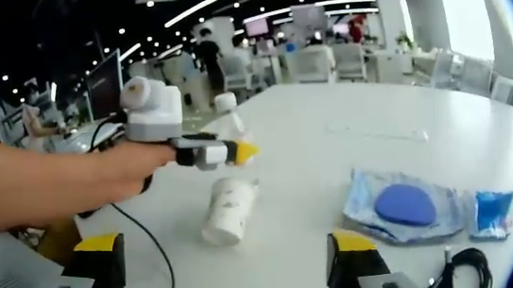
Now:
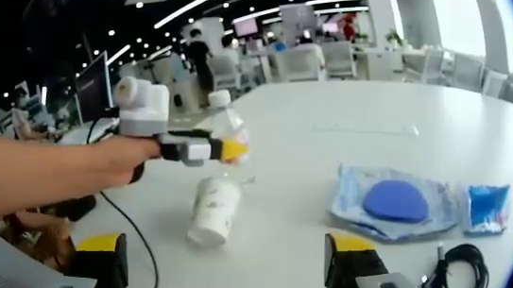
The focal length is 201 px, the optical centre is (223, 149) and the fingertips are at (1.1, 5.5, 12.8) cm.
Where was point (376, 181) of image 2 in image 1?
[387, 185]
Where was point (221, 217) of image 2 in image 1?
[236, 217]
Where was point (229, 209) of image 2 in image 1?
[244, 209]
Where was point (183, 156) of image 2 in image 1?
[199, 160]
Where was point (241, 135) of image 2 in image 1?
[247, 138]
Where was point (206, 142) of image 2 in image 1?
[222, 144]
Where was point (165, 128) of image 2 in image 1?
[179, 132]
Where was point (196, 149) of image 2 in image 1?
[213, 152]
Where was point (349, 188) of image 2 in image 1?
[360, 191]
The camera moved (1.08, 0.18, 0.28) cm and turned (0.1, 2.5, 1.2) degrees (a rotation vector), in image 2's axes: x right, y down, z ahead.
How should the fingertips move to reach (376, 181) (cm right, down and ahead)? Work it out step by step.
Match in image 1: (387, 185)
Lens distortion: too large to triangulate
Depth by eye ≈ 24.5 cm
Right of the camera ≈ 23.9 cm
Down from the camera ≈ 5.1 cm
Offset = (right, down, depth) - fingertips = (23.9, 5.1, 24.5) - (1.1, 5.5, 12.8) = (22.8, -0.4, 11.7) cm
Is that point where the fingertips would close? no
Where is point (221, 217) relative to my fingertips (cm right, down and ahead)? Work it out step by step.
Match in image 1: (236, 217)
Lens distortion: small
With the camera's turn undone = (236, 217) rotated by (-0.1, -2.5, -1.2) degrees = (229, 217)
Parallax in x = 229 - 221 = 8 px, too small to triangulate
Depth by eye ≈ 24.9 cm
Right of the camera ≈ -0.3 cm
Down from the camera ≈ 8.9 cm
Offset = (right, down, depth) - fingertips = (-0.3, 8.9, 24.9) - (1.1, 5.5, 12.8) = (-1.4, 3.4, 12.1) cm
Is that point where the fingertips would close? no
